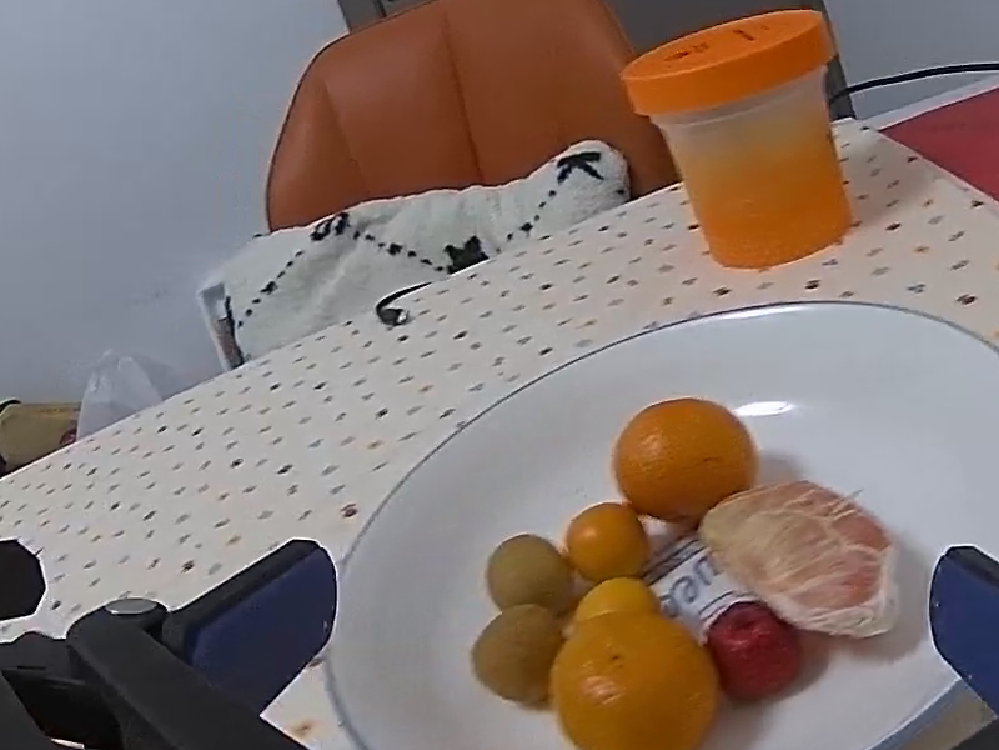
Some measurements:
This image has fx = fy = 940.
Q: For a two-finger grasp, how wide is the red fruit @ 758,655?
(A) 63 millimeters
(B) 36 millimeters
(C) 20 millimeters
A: C
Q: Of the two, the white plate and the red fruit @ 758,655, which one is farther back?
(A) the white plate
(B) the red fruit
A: A
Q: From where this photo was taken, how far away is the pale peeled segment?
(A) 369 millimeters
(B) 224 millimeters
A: B
